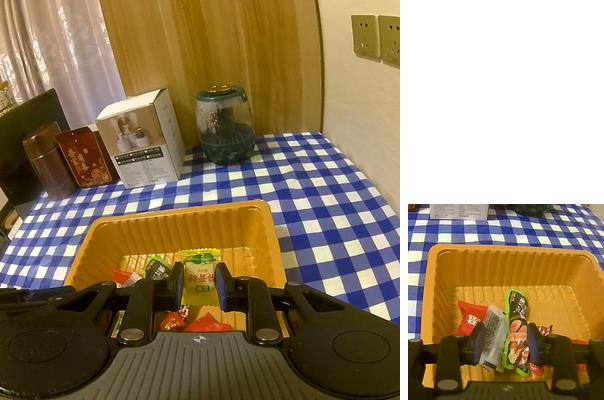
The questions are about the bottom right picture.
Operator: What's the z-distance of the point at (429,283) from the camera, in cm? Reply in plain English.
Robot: The point at (429,283) sits about 23 centimetres away.
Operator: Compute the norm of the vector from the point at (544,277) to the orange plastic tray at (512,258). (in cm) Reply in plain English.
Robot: 7 centimetres
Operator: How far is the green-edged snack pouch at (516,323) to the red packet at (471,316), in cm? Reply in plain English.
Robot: ~6 centimetres
